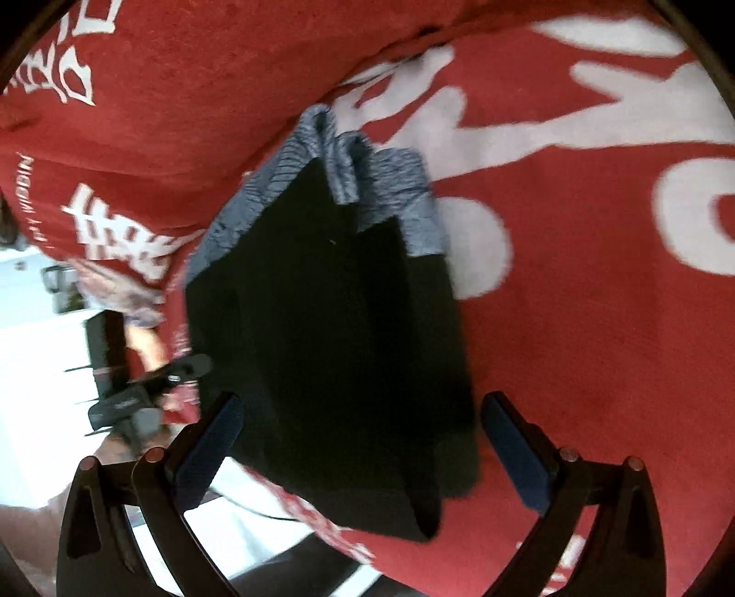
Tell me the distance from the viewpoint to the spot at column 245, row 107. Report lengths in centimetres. 18.4 centimetres
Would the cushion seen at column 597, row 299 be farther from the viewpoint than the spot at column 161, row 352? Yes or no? no
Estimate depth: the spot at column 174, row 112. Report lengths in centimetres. 15.9 centimetres
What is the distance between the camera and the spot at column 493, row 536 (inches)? 4.1 inches
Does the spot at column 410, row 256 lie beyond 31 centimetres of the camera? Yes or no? no
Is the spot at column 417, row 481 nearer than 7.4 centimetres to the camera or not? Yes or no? no
